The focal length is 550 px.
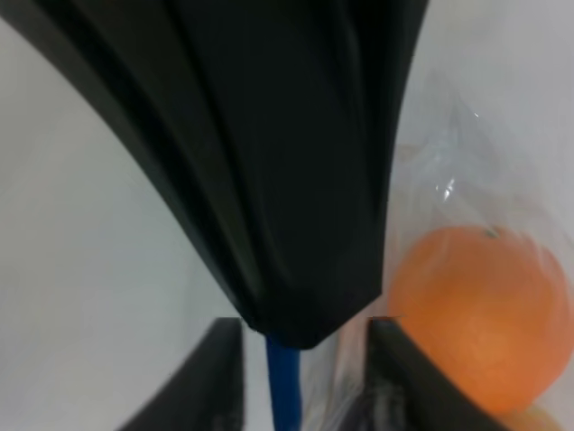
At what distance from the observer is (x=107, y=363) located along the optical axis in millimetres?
233

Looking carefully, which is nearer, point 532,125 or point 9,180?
point 9,180

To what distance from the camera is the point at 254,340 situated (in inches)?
10.11

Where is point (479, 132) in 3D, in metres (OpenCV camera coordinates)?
(0.101, -0.043, 0.290)

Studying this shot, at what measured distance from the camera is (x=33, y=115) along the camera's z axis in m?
0.224

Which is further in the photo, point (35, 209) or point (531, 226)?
point (531, 226)

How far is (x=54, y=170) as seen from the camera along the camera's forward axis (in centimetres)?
22.7

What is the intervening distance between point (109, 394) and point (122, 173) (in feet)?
0.306

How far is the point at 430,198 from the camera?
0.933 ft

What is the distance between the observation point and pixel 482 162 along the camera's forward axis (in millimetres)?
291

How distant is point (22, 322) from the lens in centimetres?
22.3

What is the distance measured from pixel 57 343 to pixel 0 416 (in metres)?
0.034

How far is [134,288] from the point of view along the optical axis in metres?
0.237

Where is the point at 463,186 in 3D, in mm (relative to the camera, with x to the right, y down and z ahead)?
(92, -15, 289)

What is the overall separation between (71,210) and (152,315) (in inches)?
2.20

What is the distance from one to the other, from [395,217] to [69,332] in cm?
16.0

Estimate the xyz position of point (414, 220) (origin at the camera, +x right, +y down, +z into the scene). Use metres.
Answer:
(0.065, 0.003, 0.282)

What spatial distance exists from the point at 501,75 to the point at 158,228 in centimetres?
19.3

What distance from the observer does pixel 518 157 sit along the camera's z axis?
29.5 centimetres

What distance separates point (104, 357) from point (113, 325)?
0.044ft
